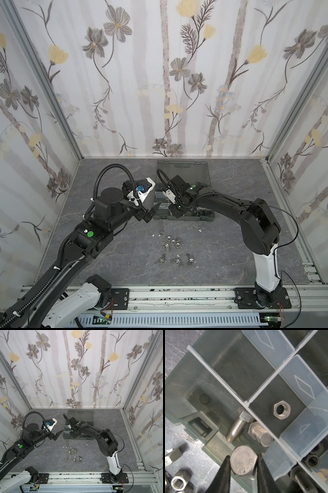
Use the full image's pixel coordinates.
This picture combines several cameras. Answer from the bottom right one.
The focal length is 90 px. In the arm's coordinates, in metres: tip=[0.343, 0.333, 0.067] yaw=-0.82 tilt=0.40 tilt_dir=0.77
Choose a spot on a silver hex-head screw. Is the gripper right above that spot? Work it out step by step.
Silver hex-head screw: pixel (243, 465)
Where the gripper would land: (242, 461)
Gap right in the picture ~ 0.001 m
Gap up in the picture ~ 0.007 m, ignoring height (the point only appears below the landing spot because of the viewpoint)
Picture right, in the arm's axes = (cos(yaw), sin(yaw)) = (cos(-0.82), sin(-0.82)) = (0.682, -0.731)
Picture up, in the arm's axes = (-sin(yaw), cos(yaw)) = (0.731, 0.682)
Move = gap right * picture right + gap up * picture up = 0.001 * (0.682, -0.731) + 0.007 * (0.731, 0.682) = (0.006, 0.004) m
Goal = tip + move = (0.343, 0.333) + (0.006, 0.004) = (0.349, 0.337) m
Distance to move = sqrt(0.006**2 + 0.004**2) = 0.007 m
Lined up (within 0.02 m)? 0.007 < 0.02, so yes
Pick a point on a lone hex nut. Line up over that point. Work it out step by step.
Lone hex nut: pixel (281, 411)
Where the gripper would land: (242, 461)
Gap right in the picture ~ 0.059 m
Gap up in the picture ~ 0.044 m
Picture right, in the arm's axes = (cos(yaw), sin(yaw)) = (cos(-0.82), sin(-0.82)) = (0.682, -0.731)
Picture up, in the arm's axes = (-sin(yaw), cos(yaw)) = (0.731, 0.682)
Move = gap right * picture right + gap up * picture up = 0.059 * (0.682, -0.731) + 0.044 * (0.731, 0.682) = (0.072, -0.013) m
Goal = tip + move = (0.343, 0.333) + (0.072, -0.013) = (0.415, 0.320) m
Distance to move = sqrt(0.072**2 + (-0.013)**2) = 0.073 m
Lined up before the move (within 0.02 m)? 0.073 >= 0.02, so no
